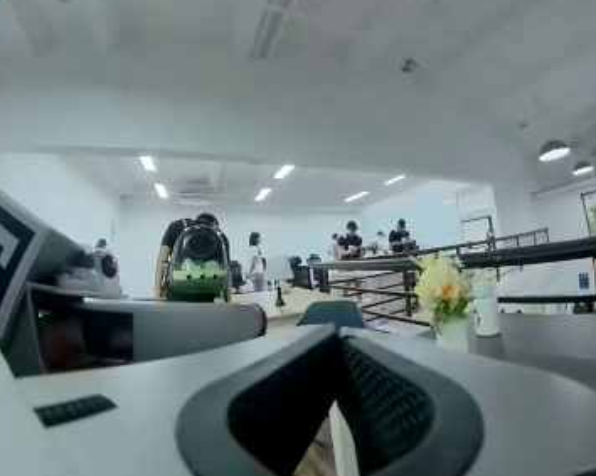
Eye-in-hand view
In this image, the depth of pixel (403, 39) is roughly 229 centimetres.
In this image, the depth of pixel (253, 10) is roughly 181 centimetres.
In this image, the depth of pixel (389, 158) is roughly 308 centimetres.
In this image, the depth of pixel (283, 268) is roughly 181 centimetres.
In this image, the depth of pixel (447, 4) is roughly 169 centimetres.
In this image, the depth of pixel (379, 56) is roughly 260 centimetres.
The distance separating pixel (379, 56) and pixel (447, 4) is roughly 106 centimetres.
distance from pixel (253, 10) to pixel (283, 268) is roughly 232 centimetres
